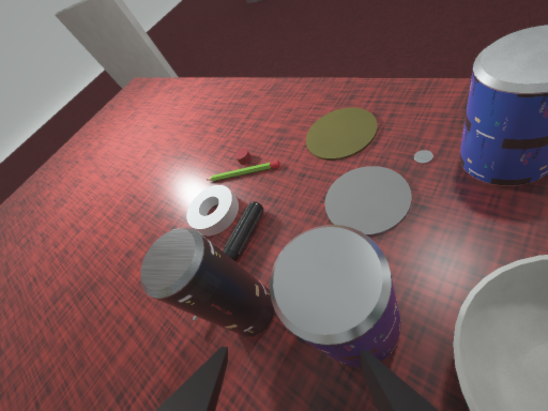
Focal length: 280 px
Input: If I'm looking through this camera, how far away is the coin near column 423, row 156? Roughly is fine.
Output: Roughly 31 cm from the viewpoint.
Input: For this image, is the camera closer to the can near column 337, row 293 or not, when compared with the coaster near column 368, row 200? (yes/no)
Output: Yes.
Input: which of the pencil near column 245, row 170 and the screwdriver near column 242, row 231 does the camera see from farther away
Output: My answer is the pencil.
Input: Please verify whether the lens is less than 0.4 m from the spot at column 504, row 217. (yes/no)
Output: Yes.
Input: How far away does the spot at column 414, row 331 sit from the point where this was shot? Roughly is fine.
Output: Close to 23 cm.
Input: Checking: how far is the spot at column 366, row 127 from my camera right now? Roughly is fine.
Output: I'd say 37 cm.
